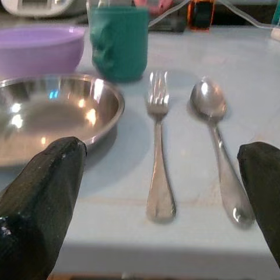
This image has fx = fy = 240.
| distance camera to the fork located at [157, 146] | 8.5 inches |
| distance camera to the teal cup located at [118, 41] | 11.6 inches |
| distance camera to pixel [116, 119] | 7.9 inches |
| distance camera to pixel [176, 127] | 9.5 inches |
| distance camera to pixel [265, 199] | 3.1 inches |
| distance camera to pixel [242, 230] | 5.7 inches |
